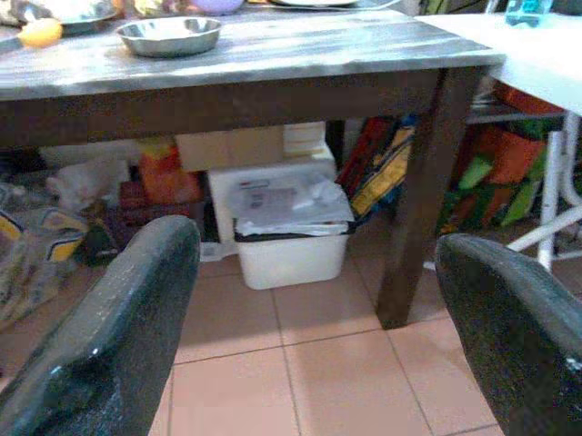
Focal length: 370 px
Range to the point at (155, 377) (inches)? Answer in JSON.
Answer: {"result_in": 2.9}
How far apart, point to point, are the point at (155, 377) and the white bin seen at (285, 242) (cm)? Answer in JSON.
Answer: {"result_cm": 89.2}
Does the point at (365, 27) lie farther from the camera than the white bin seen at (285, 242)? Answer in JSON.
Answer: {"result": false}
